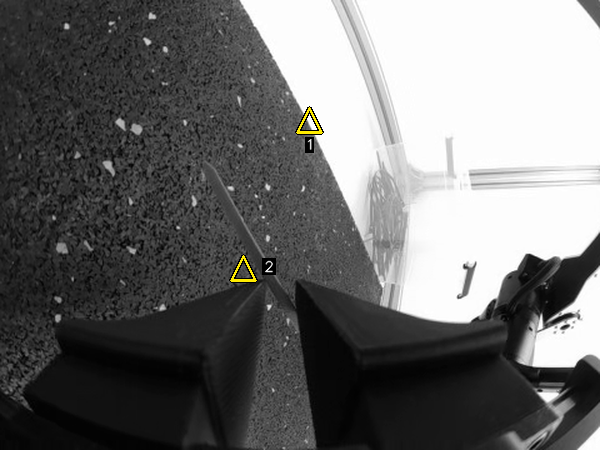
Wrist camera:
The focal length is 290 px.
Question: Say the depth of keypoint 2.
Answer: 175 millimeters

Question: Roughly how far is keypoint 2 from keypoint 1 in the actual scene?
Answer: 177 millimeters

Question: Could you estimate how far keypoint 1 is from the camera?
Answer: 281 millimeters

